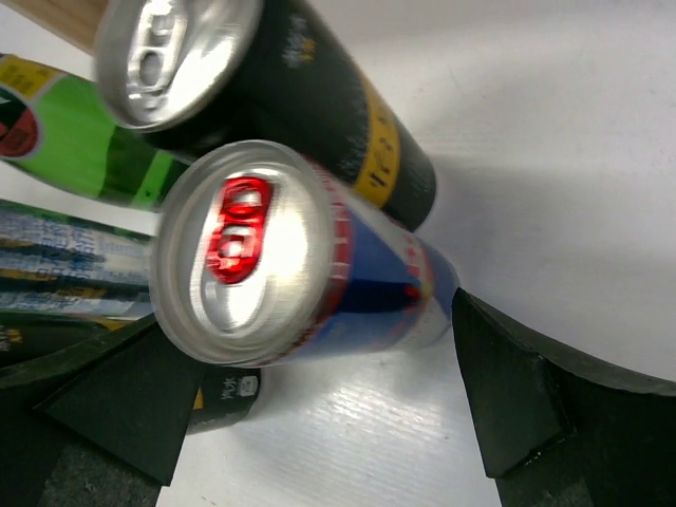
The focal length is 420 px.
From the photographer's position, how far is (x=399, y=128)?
0.172m

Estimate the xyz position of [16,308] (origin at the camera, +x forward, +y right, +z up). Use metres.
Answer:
(0.190, -0.153, -0.027)

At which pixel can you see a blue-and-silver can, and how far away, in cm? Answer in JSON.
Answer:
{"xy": [276, 255], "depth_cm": 9.3}

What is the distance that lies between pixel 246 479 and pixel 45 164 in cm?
20.5

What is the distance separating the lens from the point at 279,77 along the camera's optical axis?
0.104 meters

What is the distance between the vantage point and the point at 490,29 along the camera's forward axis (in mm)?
216

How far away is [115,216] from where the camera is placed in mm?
330

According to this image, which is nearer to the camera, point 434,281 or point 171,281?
point 171,281

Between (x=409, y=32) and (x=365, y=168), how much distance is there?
13.3cm

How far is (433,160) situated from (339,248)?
0.144 m

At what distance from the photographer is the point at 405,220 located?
200 millimetres

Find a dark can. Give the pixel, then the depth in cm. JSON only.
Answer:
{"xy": [318, 117], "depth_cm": 12.1}

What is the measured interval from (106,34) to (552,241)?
0.602ft

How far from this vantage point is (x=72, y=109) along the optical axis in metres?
0.216

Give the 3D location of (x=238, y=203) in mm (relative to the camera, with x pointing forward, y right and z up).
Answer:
(99, -26, 11)

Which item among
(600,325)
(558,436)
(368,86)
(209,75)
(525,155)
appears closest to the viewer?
(558,436)

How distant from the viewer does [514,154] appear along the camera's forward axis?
0.657 ft

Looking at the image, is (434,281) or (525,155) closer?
(434,281)

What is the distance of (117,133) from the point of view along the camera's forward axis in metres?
0.238
